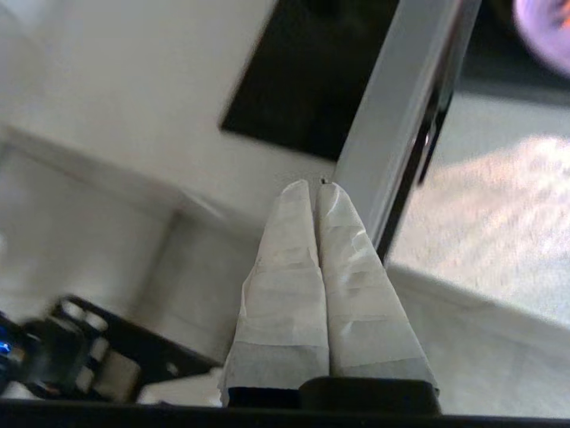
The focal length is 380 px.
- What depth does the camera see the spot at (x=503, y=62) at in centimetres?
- 43.6 centimetres
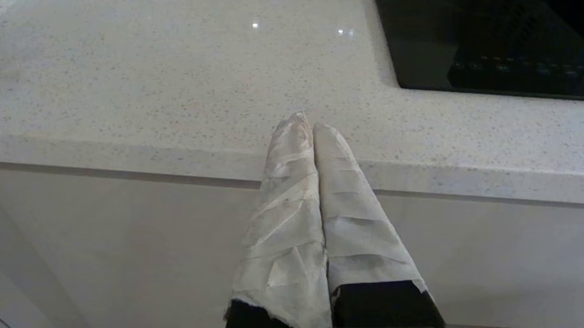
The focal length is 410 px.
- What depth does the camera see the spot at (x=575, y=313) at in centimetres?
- 55.2 centimetres
